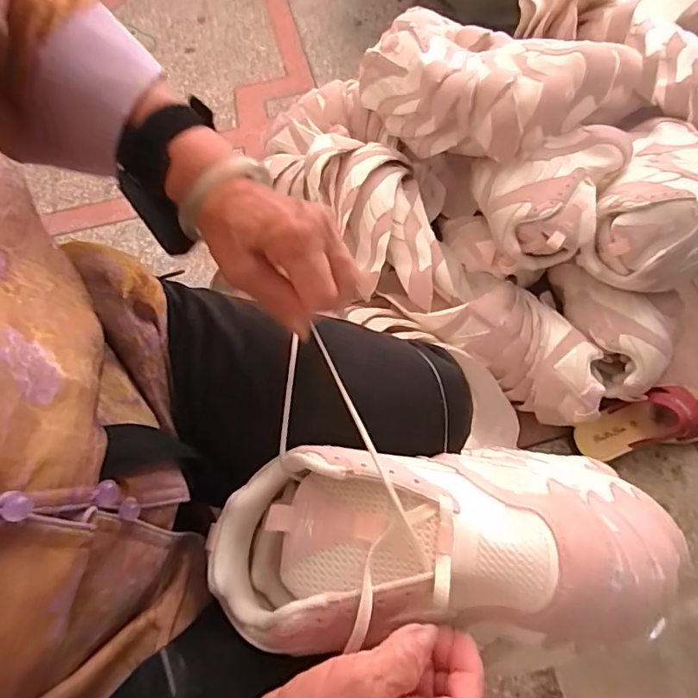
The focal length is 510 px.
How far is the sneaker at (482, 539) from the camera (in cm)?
32.9
